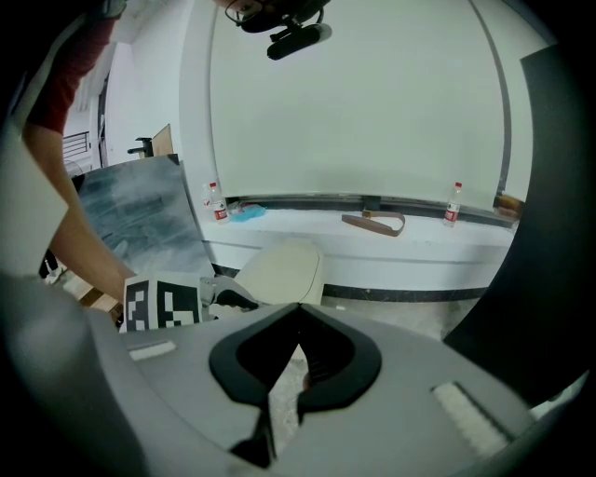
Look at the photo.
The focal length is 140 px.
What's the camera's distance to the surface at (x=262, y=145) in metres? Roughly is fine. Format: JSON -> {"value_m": 0.63}
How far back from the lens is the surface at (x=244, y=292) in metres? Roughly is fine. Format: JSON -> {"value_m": 0.23}
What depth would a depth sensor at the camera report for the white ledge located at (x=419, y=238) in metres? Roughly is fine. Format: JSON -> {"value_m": 0.46}
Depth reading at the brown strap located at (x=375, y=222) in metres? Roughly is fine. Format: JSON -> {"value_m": 0.55}
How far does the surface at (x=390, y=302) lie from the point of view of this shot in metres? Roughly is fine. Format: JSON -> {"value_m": 0.62}
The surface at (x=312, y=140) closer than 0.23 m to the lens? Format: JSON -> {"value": false}
